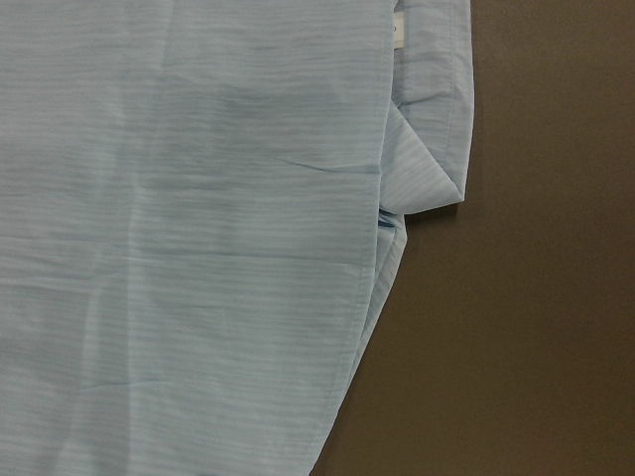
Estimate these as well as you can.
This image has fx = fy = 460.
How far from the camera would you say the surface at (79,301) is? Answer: I'd estimate 29.2 cm.
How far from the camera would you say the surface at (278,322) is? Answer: I'd estimate 27.3 cm.
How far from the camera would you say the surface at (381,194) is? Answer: I'd estimate 26.8 cm.
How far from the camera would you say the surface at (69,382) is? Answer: I'd estimate 28.4 cm.
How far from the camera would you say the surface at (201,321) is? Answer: I'd estimate 27.8 cm.
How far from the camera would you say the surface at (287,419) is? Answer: I'd estimate 26.2 cm.
